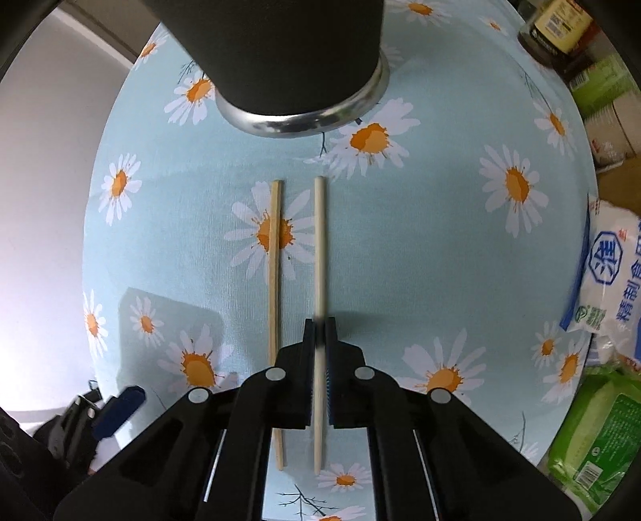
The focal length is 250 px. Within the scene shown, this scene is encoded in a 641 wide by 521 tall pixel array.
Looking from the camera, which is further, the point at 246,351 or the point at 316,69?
the point at 246,351

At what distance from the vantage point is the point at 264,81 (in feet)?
0.293

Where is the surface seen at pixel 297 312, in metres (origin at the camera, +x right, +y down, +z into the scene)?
(-0.011, 0.025, 0.131)

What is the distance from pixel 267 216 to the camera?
132 mm

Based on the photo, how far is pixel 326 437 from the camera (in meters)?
0.132

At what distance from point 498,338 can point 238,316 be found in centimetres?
16.0

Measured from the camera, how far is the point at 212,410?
6.2 centimetres

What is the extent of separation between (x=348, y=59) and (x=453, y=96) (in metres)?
0.083

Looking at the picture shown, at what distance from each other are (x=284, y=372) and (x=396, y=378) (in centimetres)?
7.9

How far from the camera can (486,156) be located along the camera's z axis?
11.5cm

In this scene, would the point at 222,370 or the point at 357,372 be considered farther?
the point at 222,370

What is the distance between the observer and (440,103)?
0.117 metres

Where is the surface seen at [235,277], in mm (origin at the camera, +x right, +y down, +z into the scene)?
(-47, 6, 135)

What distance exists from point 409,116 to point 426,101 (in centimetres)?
2.0

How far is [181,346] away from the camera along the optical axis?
0.141m

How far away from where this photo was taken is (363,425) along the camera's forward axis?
6.8 centimetres

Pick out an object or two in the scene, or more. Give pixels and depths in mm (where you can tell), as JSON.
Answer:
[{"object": "black utensil holder", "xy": [280, 52]}, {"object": "daisy tablecloth", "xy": [400, 261], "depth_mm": 124}, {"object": "salt bag", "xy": [609, 273]}]
